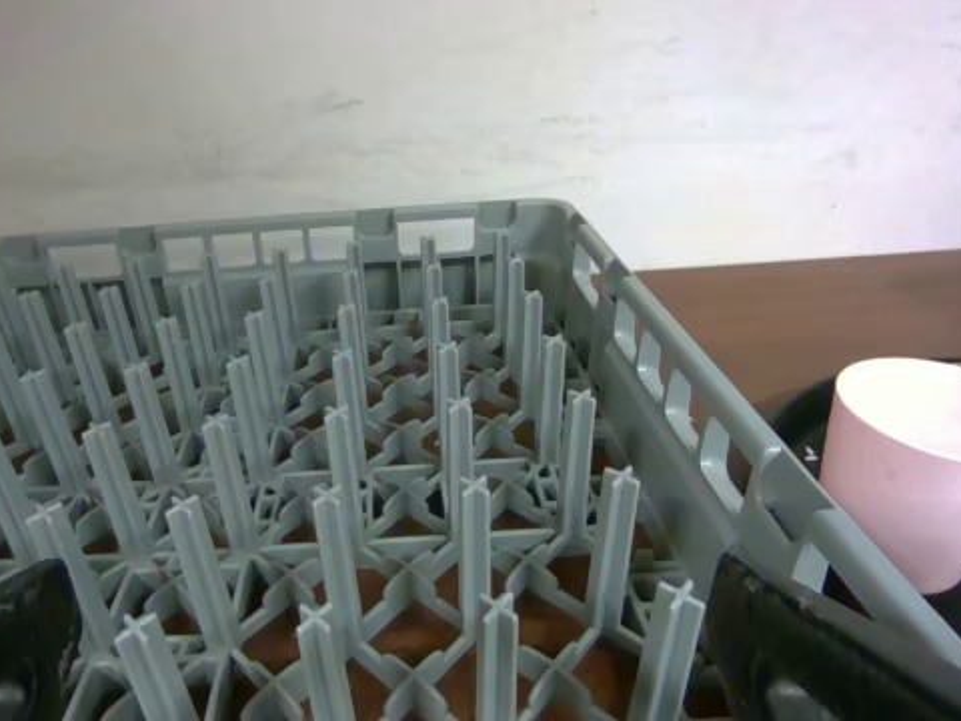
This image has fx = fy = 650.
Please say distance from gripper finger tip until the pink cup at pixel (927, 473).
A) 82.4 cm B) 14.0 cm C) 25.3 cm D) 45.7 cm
C)
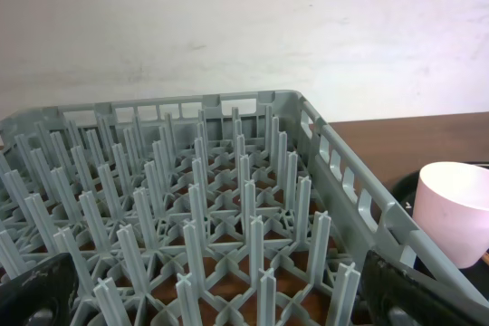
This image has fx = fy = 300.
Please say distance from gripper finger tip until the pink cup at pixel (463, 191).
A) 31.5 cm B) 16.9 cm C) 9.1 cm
A)
